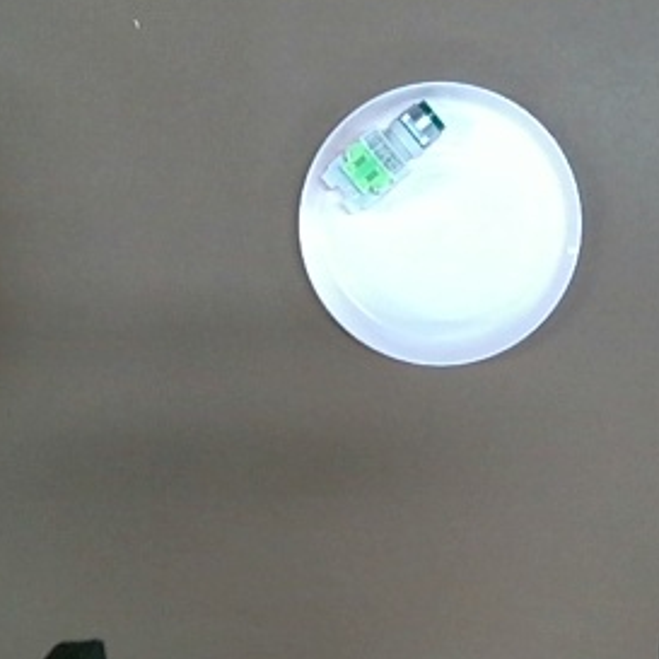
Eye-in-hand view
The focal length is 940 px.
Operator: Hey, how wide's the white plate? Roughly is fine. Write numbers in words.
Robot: Seven inches.
